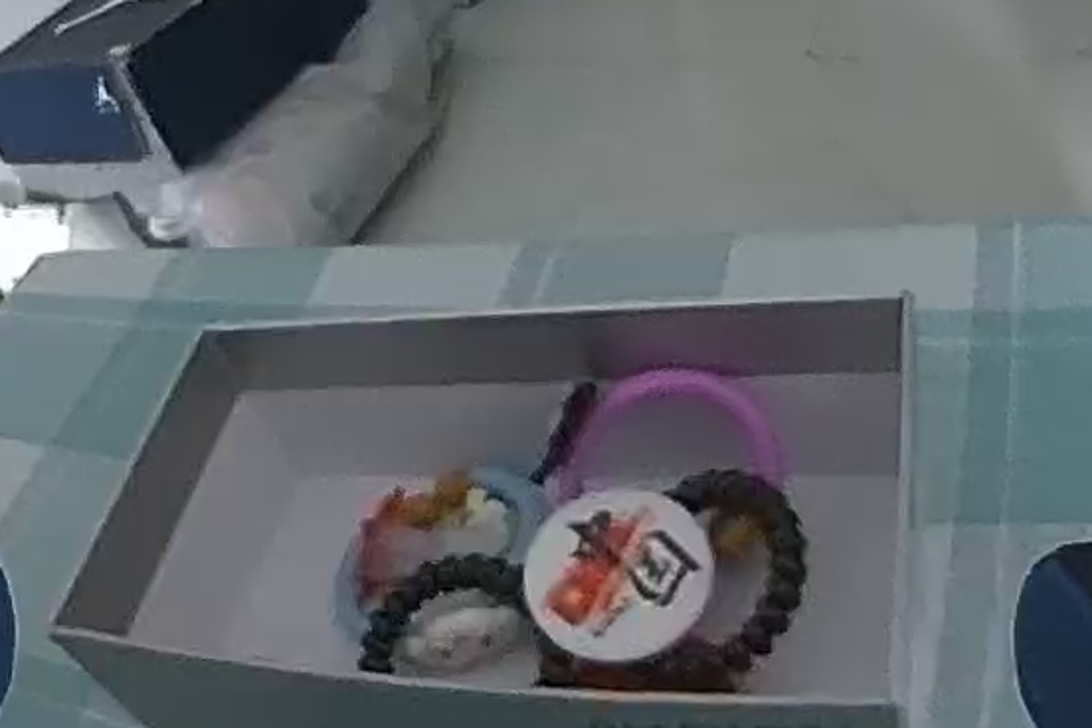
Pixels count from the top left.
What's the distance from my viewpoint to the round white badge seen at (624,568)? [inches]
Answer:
10.2in
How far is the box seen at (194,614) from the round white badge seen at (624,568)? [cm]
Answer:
11.2cm
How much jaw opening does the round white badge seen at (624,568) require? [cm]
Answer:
4.2cm
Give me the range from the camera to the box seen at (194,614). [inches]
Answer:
11.4in
